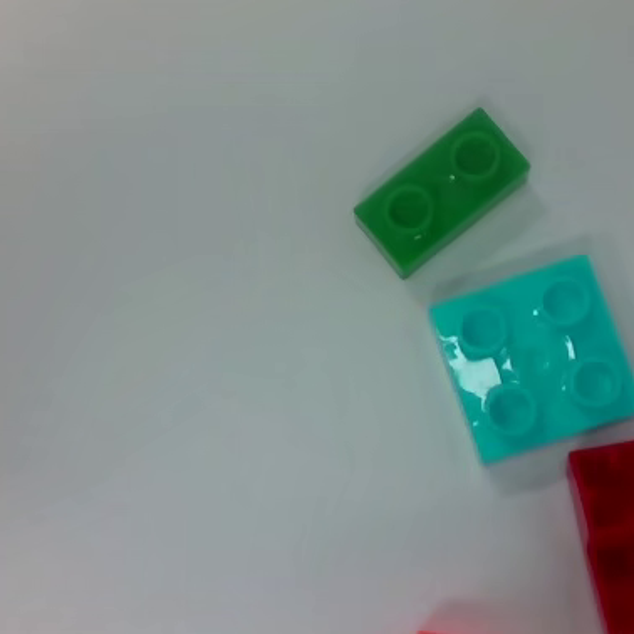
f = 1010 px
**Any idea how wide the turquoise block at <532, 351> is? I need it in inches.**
Approx. 1.2 in

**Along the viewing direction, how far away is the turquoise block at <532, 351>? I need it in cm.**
Approx. 18.7 cm

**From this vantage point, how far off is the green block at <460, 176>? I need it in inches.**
Approx. 7.6 in

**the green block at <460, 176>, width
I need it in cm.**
Approx. 1.6 cm

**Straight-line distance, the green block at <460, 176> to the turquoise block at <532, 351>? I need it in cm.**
Approx. 3.6 cm

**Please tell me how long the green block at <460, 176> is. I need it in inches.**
Approx. 1.2 in

